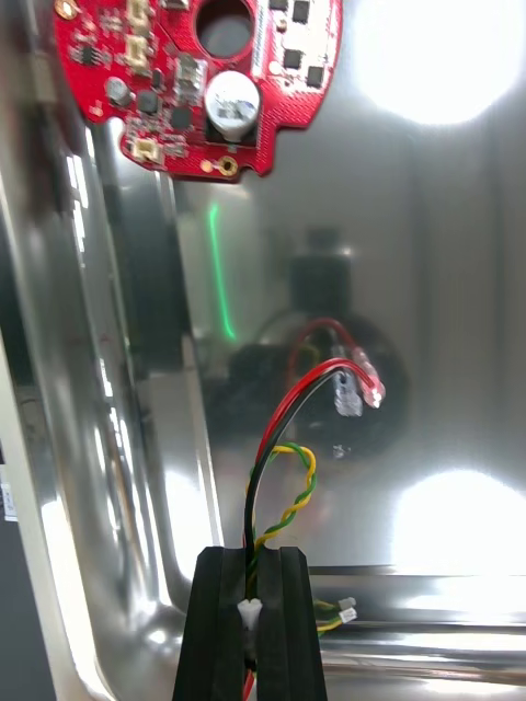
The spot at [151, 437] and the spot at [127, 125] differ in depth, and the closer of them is the spot at [127, 125].
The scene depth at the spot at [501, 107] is 135 millimeters.
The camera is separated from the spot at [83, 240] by 159 millimeters.
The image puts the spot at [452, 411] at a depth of 155 millimeters.
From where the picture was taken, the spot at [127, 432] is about 174 millimeters away.
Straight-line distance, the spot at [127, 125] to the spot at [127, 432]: 112 millimeters.
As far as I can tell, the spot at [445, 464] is 159 millimeters from the camera.
